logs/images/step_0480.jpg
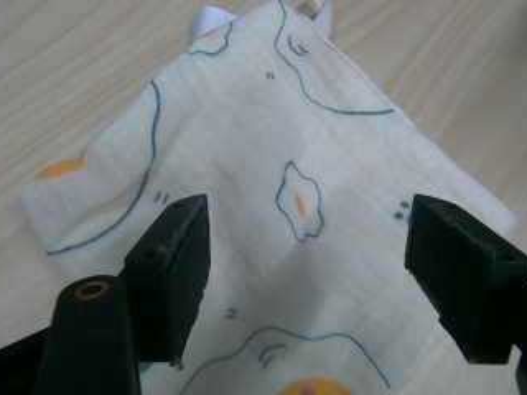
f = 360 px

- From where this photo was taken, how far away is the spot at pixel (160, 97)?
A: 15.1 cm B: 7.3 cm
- A
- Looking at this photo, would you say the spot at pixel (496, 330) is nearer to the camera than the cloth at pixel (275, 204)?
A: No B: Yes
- B
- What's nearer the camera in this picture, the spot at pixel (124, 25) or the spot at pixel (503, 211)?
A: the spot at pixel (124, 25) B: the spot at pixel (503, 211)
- B
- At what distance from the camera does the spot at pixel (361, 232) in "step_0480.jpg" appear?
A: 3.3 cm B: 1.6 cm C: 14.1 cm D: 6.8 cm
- C
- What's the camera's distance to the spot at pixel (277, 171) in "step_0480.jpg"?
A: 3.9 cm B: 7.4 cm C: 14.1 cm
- C
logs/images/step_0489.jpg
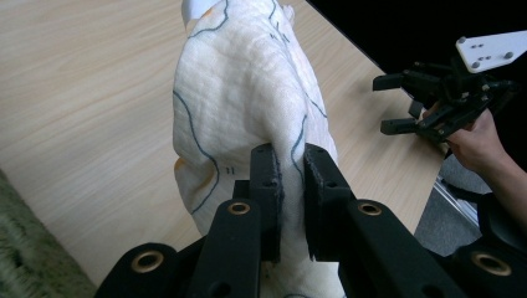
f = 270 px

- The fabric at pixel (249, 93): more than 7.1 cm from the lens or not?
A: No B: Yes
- B
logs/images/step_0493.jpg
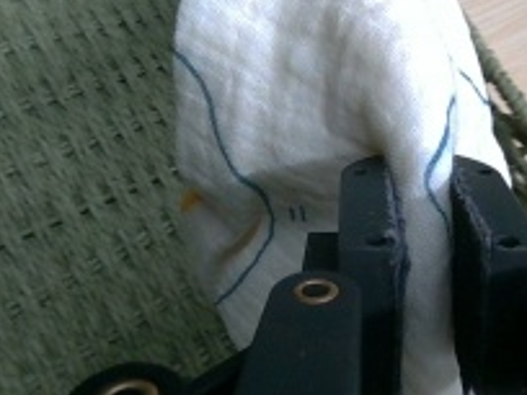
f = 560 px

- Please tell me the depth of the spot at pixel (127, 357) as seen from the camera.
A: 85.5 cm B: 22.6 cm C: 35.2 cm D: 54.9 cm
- B
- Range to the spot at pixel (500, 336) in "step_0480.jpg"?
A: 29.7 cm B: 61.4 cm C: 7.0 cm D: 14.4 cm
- C
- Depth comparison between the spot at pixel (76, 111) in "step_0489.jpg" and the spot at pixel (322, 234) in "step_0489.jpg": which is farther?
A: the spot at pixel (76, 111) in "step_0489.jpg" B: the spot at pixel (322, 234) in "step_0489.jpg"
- A
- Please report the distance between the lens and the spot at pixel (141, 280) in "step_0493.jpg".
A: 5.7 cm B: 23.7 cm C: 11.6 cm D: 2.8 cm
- B
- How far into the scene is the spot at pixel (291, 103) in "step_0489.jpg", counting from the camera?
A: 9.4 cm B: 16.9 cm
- A
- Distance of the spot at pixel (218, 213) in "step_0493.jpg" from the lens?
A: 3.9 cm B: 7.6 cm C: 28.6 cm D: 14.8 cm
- D
